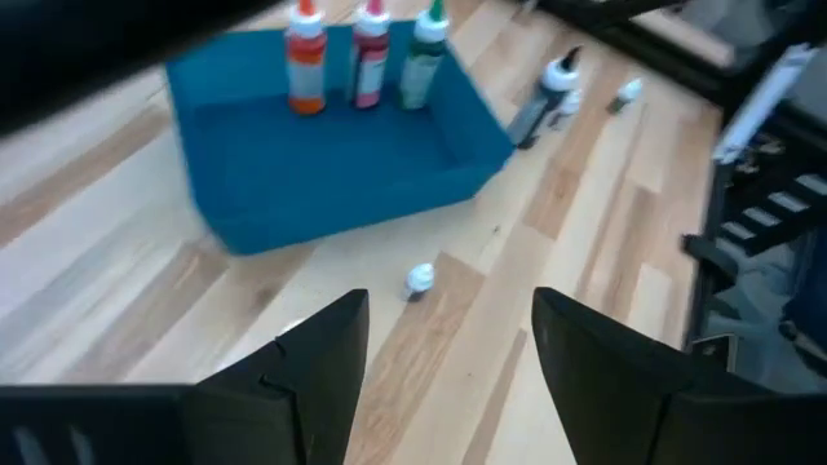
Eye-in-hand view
Were the photo printed and hung upside down on a wall, which of the red-capped food coloring bottle at (x=368, y=52) or the white cap at (x=420, y=277) would be seen nearer the floor?
(1) the red-capped food coloring bottle (2) the white cap
Answer:
1
If the image is revealed gradually from the bottom up, which of the red-capped food coloring bottle at (x=368, y=52) or the white cap at (x=420, y=277) appears first?
(1) the white cap (2) the red-capped food coloring bottle
Answer:
1
